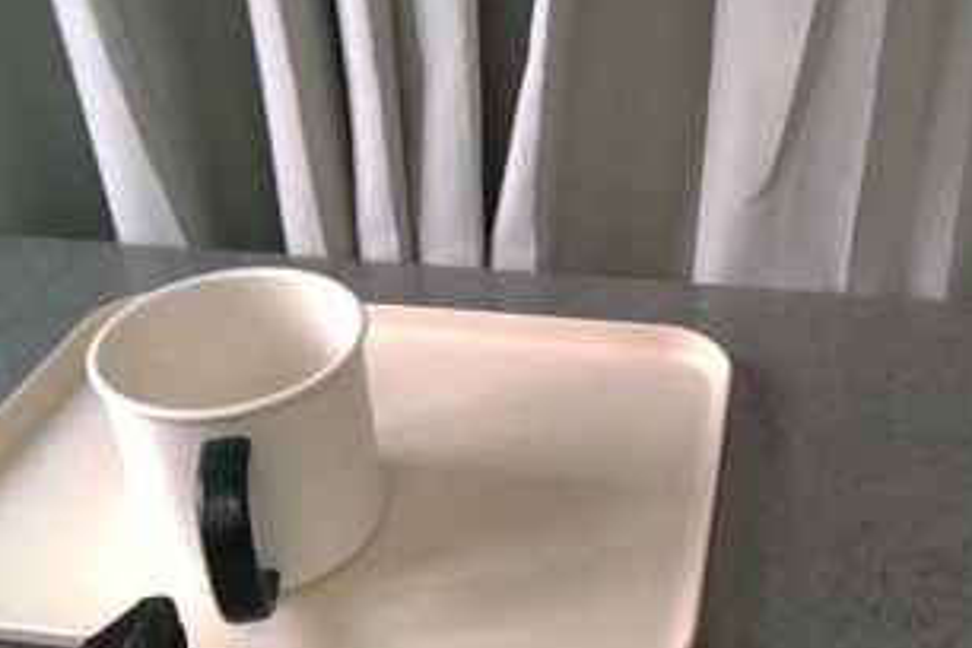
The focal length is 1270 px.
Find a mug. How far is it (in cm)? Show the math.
Location: (230, 376)
Edge pixels: (202, 277), (310, 579)
Apparent size = sqrt((310 - 202)^2 + (579 - 277)^2) = 321 px
Actual size: about 12.2 cm
Depth = focal length * actual size / apparent size = 1270 * 12.2 / 321 = 48.3 cm
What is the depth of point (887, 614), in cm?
44.8
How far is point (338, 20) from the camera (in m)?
0.618
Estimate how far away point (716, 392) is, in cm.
56.2
